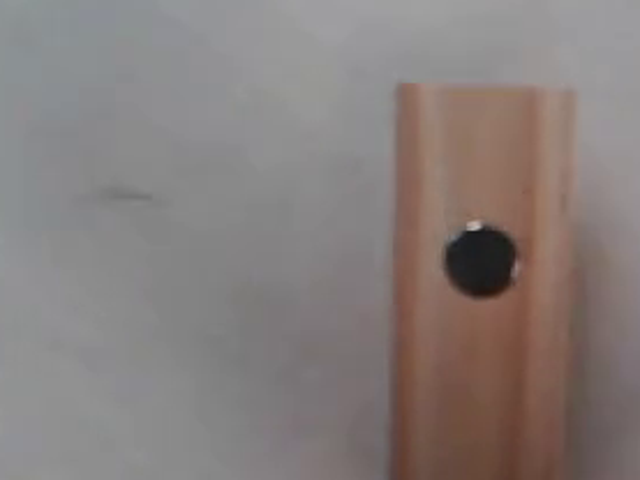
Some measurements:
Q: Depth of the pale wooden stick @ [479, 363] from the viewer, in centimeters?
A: The depth is 10.3 centimeters.
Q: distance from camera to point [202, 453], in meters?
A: It's roughly 0.148 meters from the lens.
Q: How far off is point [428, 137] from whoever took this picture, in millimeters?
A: Roughly 102 millimeters from the viewpoint.
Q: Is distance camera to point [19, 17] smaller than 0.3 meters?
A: yep
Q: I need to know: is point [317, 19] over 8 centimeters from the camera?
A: yep
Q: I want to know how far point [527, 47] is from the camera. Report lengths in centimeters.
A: The camera is 13.7 centimeters from point [527, 47].
